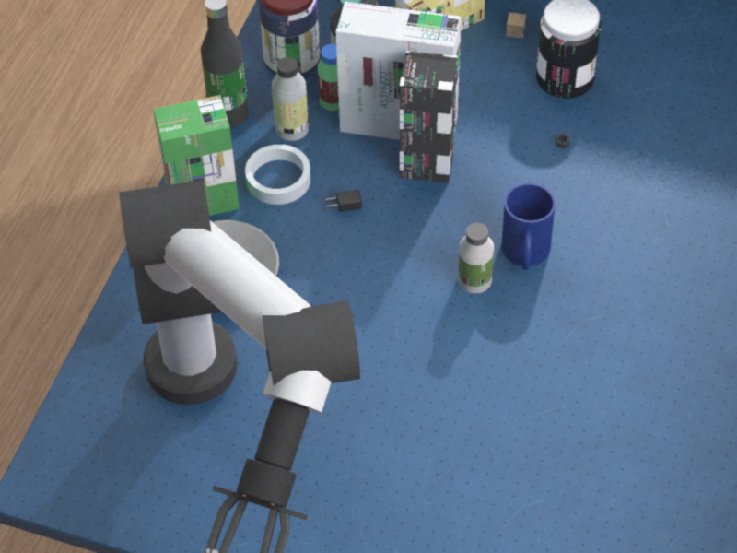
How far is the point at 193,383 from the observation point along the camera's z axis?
7.778ft

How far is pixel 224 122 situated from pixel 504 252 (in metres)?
0.43

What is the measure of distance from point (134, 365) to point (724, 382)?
31.25 inches

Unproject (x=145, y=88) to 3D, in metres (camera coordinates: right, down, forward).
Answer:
(-0.475, -0.400, 3.812)

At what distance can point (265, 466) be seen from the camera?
204.9cm

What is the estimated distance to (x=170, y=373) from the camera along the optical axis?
7.812 feet

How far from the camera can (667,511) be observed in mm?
2284

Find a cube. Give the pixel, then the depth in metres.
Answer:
(516, 25), 2.773 metres

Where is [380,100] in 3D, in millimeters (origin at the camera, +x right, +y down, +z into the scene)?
(18, -255, 2609)

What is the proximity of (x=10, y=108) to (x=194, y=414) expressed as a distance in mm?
1588

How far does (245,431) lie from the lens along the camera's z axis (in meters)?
2.37

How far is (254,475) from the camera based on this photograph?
205.1 centimetres

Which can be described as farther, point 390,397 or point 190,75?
point 190,75

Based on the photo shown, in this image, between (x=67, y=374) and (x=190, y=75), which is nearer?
(x=67, y=374)

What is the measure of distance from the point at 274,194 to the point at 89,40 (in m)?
1.46

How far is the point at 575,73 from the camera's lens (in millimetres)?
2663

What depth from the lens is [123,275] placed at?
252.6 centimetres

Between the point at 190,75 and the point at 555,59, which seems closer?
the point at 555,59
